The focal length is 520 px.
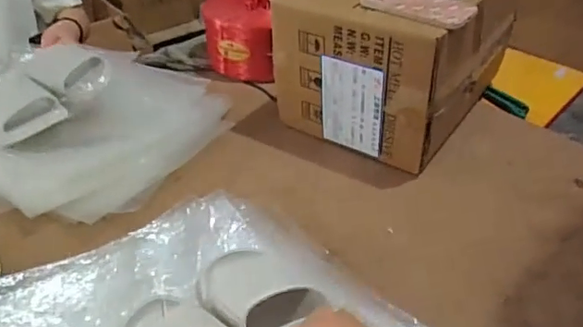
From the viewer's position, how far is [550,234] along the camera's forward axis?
0.738 metres

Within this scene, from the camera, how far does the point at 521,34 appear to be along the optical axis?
6.868ft

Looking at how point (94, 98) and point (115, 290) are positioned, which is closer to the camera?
point (115, 290)

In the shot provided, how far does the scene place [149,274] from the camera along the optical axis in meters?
0.604

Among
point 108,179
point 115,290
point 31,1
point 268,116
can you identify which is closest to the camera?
point 115,290

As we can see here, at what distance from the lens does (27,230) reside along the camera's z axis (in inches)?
28.92

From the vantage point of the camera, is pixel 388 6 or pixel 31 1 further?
pixel 31 1

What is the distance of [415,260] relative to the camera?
0.675 m

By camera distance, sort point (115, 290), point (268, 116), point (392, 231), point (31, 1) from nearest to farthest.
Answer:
1. point (115, 290)
2. point (392, 231)
3. point (268, 116)
4. point (31, 1)

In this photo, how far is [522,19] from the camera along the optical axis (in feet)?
6.750

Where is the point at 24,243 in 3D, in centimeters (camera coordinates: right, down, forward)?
(-35.7, 10.7, 72.9)

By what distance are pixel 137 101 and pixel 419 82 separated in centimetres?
45.3

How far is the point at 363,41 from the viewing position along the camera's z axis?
0.721 m

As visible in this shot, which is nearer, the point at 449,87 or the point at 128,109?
the point at 449,87

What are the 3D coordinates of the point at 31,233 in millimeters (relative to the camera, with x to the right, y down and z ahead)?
(-350, 94, 735)

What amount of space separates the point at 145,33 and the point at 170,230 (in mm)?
1672

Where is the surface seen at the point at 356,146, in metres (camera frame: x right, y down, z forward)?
(0.106, -0.028, 0.836)

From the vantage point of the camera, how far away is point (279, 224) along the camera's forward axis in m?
0.691

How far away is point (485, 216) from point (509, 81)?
0.408m

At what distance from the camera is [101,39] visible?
1.944 meters

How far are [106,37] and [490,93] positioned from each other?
1.466m

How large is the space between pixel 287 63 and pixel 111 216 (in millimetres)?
349

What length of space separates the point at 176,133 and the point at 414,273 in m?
0.446
